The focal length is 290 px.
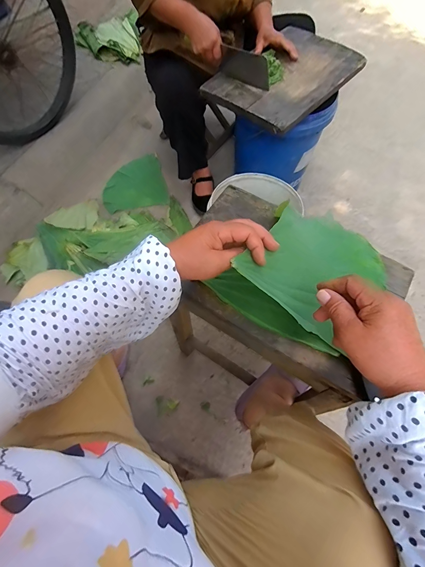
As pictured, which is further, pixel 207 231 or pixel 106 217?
pixel 106 217

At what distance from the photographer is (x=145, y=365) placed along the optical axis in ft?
2.922

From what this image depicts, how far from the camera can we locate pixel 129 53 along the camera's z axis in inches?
59.07

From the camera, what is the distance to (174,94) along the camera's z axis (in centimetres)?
86.8

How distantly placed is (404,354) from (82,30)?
2.063 m

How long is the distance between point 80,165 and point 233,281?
1.102 m

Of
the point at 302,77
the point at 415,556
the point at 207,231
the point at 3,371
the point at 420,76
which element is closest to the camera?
the point at 415,556

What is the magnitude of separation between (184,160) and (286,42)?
17.65 inches

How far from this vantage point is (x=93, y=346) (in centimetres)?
34.6

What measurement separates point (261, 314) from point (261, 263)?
103 mm

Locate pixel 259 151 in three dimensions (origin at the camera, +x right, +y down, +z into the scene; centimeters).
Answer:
(15.3, -43.2, 95.3)

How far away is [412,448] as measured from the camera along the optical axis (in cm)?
23.3

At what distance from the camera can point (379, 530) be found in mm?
235

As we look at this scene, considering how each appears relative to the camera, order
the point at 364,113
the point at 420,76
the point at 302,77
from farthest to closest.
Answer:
the point at 420,76
the point at 364,113
the point at 302,77

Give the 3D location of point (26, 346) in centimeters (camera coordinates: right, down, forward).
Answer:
(-18.8, 6.3, 29.5)

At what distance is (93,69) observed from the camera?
1471 millimetres

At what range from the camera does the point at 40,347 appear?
0.989 ft

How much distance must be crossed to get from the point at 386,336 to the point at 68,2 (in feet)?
8.815

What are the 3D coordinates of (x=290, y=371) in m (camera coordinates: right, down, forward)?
(0.122, 0.137, 0.455)

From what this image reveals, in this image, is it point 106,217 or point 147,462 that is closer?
point 147,462

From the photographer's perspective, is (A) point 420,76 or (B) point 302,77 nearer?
(B) point 302,77

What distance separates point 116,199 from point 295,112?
0.743m

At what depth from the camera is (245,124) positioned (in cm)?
95.4
